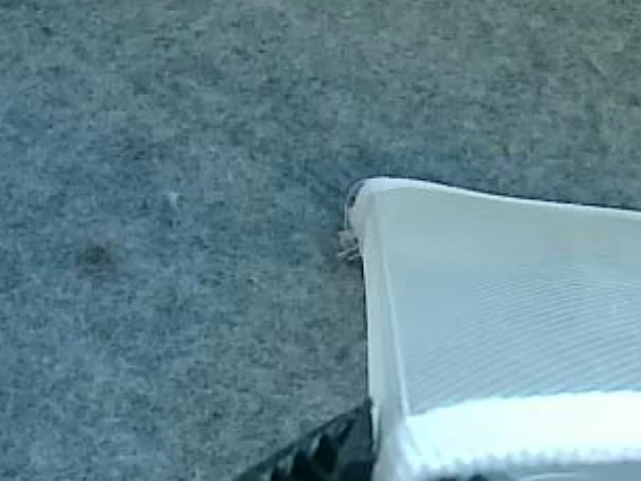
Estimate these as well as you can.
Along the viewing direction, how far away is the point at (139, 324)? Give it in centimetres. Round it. 29
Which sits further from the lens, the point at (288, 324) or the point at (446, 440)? point at (288, 324)
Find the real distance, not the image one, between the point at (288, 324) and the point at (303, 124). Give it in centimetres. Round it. 7
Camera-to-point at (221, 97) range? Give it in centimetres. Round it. 33
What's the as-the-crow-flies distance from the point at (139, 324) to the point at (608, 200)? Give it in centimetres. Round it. 16
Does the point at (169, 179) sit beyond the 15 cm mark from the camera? yes
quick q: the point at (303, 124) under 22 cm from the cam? no
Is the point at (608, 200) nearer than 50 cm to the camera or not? yes
